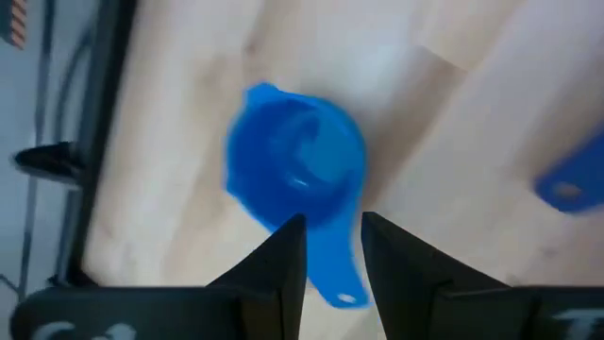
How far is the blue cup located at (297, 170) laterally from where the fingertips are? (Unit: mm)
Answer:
About 15 millimeters to the left.
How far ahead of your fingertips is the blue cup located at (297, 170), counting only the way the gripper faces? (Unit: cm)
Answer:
Roughly 10.2 centimeters.
